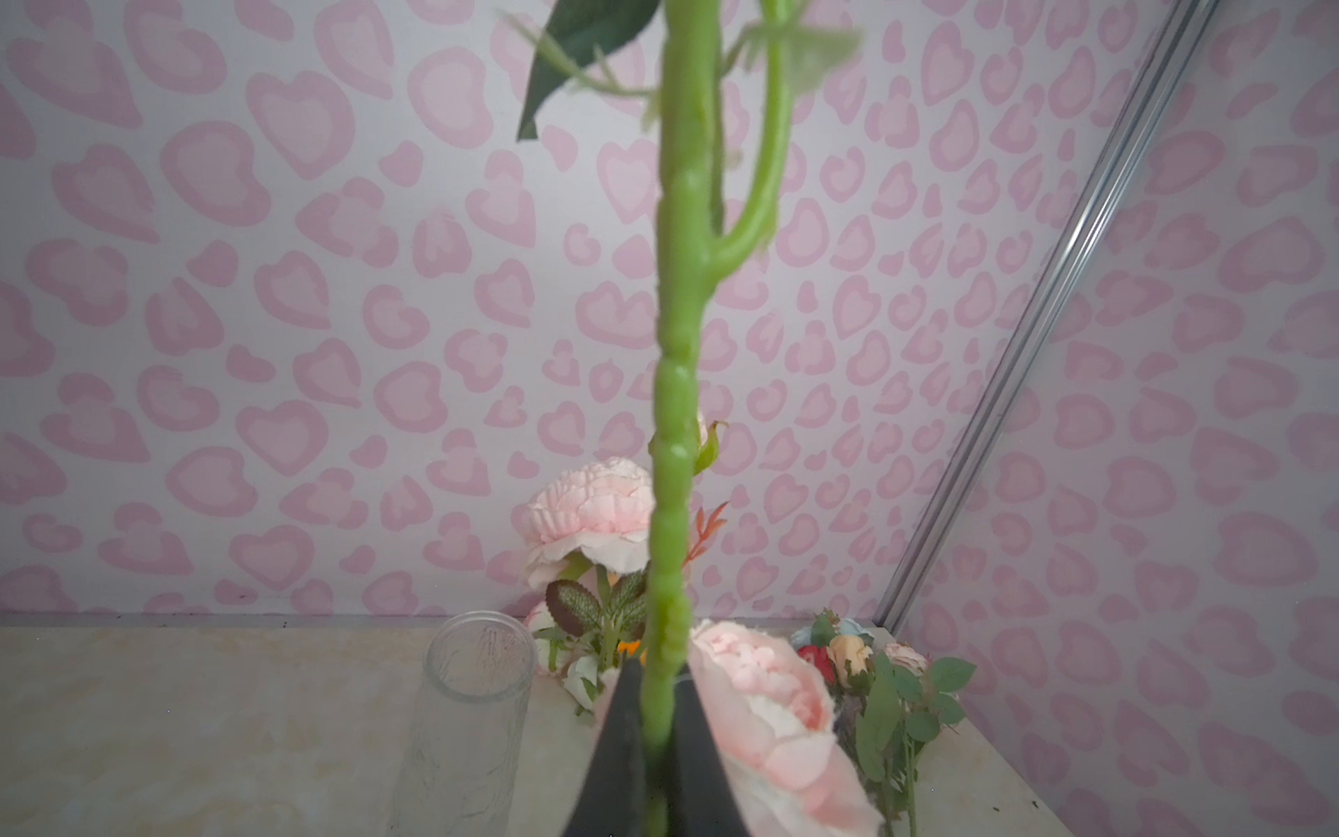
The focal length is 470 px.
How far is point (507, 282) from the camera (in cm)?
47.6
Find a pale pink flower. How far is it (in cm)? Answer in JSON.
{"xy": [593, 510], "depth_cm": 18.4}
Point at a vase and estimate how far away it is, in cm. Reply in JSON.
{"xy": [457, 774], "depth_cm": 27.4}
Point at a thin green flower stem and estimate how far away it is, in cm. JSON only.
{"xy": [694, 257], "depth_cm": 5.7}
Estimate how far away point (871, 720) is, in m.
0.479
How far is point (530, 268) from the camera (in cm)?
47.8
